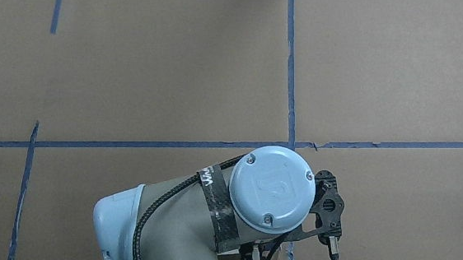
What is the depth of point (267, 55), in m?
0.952
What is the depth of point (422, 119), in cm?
91.6
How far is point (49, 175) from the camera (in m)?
0.872
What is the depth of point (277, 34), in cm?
97.0
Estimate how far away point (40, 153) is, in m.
0.887
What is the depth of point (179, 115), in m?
0.914
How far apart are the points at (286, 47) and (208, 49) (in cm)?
12.9
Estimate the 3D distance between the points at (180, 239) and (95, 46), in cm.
59.8
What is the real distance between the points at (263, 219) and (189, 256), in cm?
7.2
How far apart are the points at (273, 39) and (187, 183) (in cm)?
53.1
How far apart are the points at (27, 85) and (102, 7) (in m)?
0.186
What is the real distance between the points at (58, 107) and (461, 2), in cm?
69.6
